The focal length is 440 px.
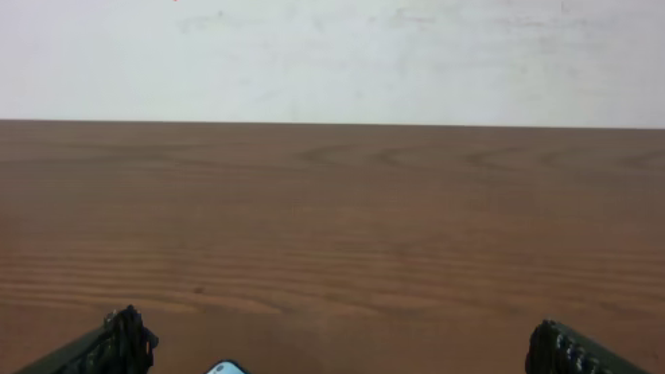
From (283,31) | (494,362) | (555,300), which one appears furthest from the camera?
(283,31)

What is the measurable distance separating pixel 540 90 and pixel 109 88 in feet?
1.941

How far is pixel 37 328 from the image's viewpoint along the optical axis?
1.004ft

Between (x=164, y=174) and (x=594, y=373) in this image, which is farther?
(x=164, y=174)

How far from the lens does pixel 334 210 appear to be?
436mm

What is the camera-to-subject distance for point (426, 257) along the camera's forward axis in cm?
37.5

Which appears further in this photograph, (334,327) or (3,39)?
(3,39)

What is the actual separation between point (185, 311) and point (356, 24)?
15.84 inches

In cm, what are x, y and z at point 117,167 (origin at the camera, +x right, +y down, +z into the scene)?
(-24.9, -2.3, 51.0)

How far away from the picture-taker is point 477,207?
17.41 inches

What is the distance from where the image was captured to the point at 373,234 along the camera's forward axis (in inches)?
15.87

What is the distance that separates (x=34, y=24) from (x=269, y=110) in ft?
1.042

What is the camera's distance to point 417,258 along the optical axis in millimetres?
373

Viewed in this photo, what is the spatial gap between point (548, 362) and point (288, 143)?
0.498 m

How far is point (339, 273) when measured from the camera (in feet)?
1.174

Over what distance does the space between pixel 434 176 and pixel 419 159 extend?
43mm

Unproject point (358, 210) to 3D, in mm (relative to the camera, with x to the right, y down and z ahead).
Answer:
(26, 23, 436)

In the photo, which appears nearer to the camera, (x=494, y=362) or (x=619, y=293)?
(x=494, y=362)

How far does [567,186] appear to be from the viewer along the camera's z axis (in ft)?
1.577

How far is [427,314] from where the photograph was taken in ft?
1.053

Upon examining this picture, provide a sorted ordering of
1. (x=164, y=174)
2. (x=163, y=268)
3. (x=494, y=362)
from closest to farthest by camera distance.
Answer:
(x=494, y=362), (x=163, y=268), (x=164, y=174)

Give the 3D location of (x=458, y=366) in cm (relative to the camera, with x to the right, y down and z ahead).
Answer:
(8.2, 11.7, 28.2)

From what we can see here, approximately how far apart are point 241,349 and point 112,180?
28.6cm
